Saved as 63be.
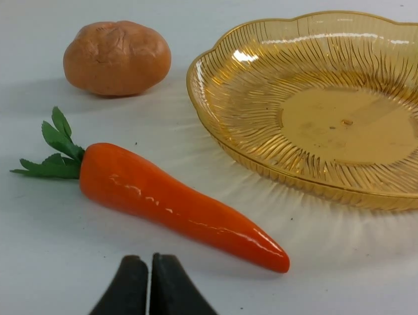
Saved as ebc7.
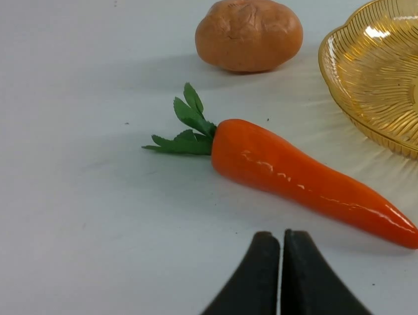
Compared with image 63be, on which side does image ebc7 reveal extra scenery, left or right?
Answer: left
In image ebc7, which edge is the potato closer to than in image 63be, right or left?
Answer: right
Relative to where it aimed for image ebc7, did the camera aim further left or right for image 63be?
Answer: right
